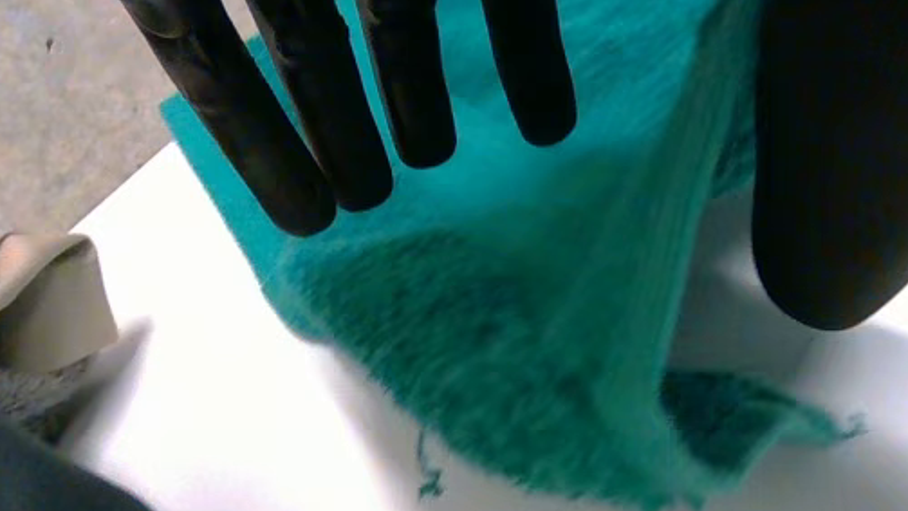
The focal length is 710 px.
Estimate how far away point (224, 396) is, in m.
0.223
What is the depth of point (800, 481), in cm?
11.8
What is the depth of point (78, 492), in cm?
13.9
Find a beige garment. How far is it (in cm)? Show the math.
Position in the image: (20, 302)
Opposite edges: (23, 235), (23, 369)
Apparent span = 369 − 235 = 134 px
Actual span ≈ 4.3 cm
Depth = focal length × actual span ÷ apparent span = 710 × 4.3 ÷ 134 = 22.8 cm
